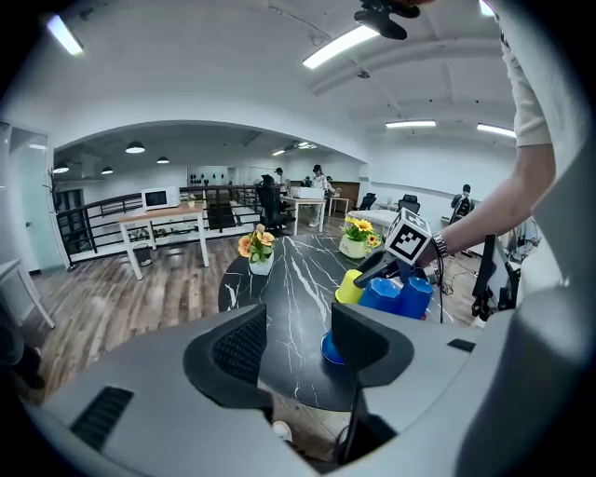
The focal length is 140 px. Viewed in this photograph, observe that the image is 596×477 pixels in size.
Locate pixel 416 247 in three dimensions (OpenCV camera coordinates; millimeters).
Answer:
(213, 20, 210)

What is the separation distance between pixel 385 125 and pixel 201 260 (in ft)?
19.866

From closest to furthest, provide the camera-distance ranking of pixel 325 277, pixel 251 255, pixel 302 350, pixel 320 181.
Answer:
pixel 302 350 < pixel 251 255 < pixel 325 277 < pixel 320 181

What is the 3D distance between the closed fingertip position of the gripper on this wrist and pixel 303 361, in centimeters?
19.8

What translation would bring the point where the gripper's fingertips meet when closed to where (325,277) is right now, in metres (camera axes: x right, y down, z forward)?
(0.083, 0.084, 0.351)

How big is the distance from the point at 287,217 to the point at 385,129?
4.780 metres

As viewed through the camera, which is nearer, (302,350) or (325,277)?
(302,350)

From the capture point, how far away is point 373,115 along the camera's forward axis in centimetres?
318.5

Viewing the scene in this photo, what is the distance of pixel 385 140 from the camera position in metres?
4.068

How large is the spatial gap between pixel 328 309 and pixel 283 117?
12.061 ft

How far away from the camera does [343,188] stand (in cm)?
587.5

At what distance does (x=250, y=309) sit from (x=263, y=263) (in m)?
0.348

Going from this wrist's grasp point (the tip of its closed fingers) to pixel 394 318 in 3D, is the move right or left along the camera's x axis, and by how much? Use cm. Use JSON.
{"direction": "right", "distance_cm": 4.1}

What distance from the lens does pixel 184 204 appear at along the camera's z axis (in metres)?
1.607

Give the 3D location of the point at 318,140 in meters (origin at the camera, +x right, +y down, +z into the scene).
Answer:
(0.549, -2.590, 3.332)

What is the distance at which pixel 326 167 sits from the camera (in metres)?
6.133

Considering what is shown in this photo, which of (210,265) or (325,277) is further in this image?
(210,265)

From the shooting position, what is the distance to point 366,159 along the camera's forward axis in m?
4.650

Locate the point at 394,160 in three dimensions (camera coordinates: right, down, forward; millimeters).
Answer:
(3369, -2672, 4039)

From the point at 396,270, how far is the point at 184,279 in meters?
1.970

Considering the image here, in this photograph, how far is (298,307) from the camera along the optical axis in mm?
331

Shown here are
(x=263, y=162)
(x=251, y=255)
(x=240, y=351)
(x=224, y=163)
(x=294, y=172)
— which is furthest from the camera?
(x=294, y=172)

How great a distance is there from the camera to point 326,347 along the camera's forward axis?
0.723ft

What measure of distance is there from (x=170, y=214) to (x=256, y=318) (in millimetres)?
1841

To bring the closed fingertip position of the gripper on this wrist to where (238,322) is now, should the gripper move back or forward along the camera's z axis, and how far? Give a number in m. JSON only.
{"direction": "back", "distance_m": 0.048}

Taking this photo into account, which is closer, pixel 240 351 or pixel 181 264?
pixel 240 351

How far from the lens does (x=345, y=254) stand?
2.060ft
